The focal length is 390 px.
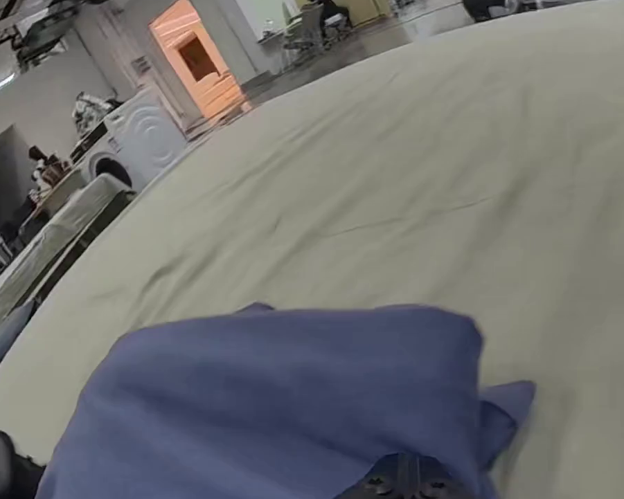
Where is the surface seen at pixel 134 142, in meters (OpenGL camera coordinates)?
(-1.271, 0.755, -2.608)

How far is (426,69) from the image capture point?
577 mm

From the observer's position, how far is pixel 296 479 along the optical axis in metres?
0.13

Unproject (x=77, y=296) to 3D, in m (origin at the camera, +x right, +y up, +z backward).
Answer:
(-0.440, -0.072, -0.659)

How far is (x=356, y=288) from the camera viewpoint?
23.2 cm

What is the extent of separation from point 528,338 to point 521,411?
0.04 m

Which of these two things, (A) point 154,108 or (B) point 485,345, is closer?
(B) point 485,345

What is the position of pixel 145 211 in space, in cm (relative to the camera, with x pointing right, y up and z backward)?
(-37.1, 8.9, -83.7)

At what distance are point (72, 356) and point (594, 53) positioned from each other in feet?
2.43

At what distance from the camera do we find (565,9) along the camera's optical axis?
2.045 ft

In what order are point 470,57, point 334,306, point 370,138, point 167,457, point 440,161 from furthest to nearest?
point 470,57 → point 370,138 → point 440,161 → point 334,306 → point 167,457

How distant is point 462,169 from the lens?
0.908 feet

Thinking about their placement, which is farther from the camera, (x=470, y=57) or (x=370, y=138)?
(x=470, y=57)

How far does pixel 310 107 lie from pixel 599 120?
1.848 ft

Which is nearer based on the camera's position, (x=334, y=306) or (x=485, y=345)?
(x=485, y=345)

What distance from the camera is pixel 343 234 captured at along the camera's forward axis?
11.40 inches

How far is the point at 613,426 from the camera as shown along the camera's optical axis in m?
0.10

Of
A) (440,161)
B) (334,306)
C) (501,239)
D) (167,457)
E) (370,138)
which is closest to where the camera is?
(167,457)

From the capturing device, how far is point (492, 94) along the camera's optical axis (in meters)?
0.37

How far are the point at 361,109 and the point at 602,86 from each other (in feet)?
1.07

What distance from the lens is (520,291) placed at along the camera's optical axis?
165mm

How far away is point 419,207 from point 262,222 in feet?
0.57

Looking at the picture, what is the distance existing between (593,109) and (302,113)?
54.0 cm
